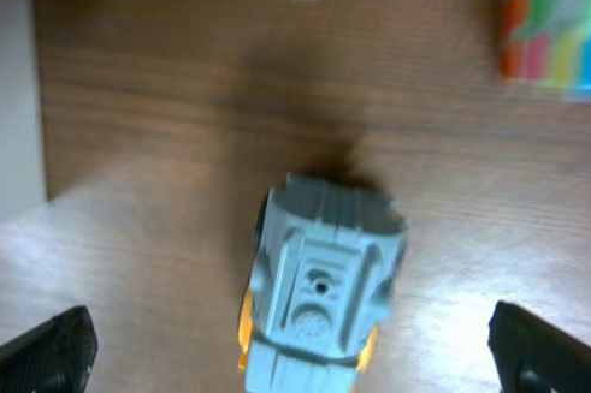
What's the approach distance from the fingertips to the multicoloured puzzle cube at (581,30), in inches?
About 1.8 inches.
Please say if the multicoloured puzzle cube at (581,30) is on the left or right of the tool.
Right.
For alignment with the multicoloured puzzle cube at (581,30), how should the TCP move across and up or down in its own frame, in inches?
3.3 inches right, then 2.6 inches up.
